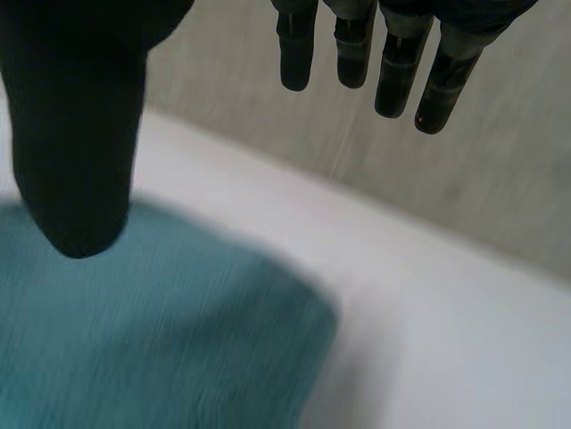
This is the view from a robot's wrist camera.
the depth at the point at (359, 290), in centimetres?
40.0 cm

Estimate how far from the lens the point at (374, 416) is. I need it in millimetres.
294 mm

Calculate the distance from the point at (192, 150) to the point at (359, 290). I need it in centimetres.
40.8 cm

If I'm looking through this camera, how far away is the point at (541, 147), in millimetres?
500 mm

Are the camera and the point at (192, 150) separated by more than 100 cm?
nope

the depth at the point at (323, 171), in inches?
26.7 in

